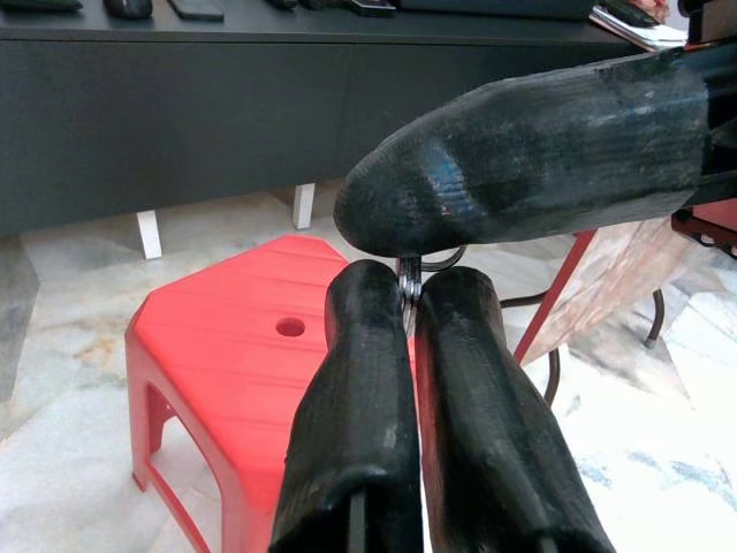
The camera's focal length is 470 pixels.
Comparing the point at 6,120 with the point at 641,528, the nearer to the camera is the point at 6,120.
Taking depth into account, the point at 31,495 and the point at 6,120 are 587 millimetres apart.
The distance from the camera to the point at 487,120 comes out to 78 millimetres.
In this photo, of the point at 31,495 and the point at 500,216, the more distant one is the point at 31,495.
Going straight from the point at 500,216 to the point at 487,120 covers 16 millimetres.
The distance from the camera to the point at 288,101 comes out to 924 millimetres.
